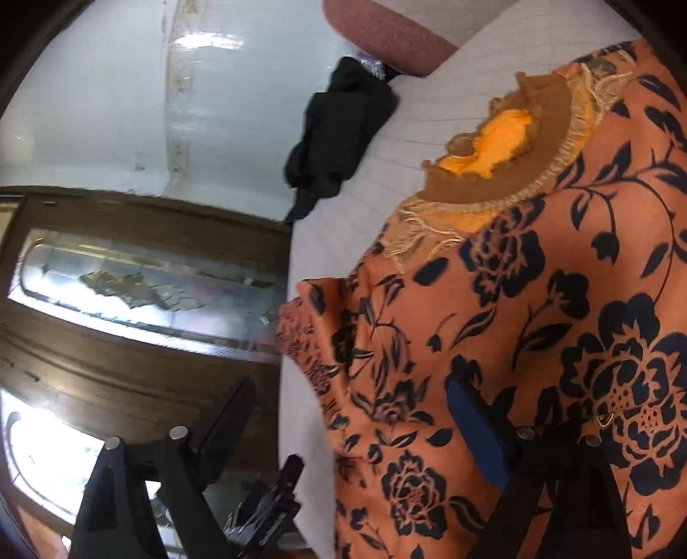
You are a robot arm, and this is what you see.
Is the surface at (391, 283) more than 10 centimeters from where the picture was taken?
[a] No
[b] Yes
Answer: b
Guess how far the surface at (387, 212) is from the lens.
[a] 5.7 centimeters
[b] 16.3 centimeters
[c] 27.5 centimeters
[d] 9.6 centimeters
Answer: c
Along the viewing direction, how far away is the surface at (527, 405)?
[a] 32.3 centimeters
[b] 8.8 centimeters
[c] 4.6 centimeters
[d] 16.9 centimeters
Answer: b
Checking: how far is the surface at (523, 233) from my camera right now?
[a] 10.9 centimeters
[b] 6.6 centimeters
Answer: a
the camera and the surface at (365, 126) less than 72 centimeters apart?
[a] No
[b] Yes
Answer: b
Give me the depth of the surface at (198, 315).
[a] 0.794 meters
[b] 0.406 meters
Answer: a
